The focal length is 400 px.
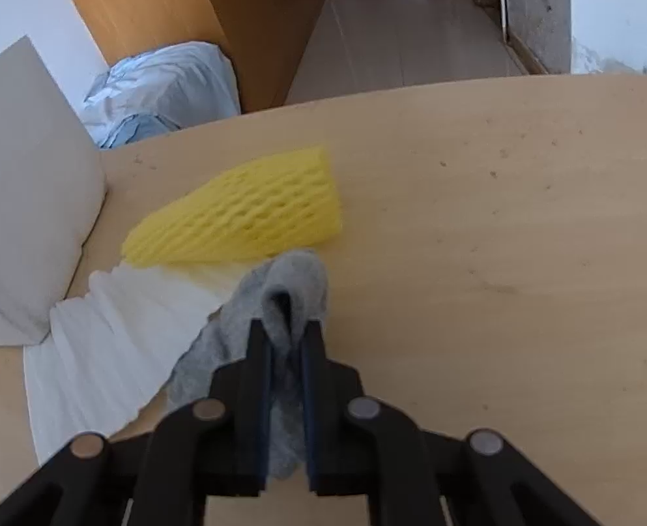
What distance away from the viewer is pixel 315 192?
0.586ft

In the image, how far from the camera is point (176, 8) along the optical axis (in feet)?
3.93

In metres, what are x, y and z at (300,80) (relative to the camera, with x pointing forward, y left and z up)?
(1.995, 0.113, 0.980)

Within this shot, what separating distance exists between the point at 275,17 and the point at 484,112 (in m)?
1.97

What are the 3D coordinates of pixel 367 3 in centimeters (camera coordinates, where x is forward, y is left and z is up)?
(264.5, -39.1, 201.0)

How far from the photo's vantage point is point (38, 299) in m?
0.21

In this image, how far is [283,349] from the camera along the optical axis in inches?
4.18

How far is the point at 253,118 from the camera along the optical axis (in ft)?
1.05

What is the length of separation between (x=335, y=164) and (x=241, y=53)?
1.43 m

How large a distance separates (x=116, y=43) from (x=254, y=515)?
1756 millimetres

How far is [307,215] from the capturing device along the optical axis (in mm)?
181

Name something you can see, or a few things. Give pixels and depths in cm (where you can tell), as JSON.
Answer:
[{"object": "grey sock", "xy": [218, 339], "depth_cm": 14.2}, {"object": "yellow foam net sleeve", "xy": [244, 215]}]

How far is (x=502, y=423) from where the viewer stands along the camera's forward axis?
0.13m

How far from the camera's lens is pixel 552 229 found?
177 mm

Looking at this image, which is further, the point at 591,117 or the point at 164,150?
the point at 164,150

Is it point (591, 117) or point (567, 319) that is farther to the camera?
point (591, 117)

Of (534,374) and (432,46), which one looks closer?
(534,374)

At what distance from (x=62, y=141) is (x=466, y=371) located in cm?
30.8
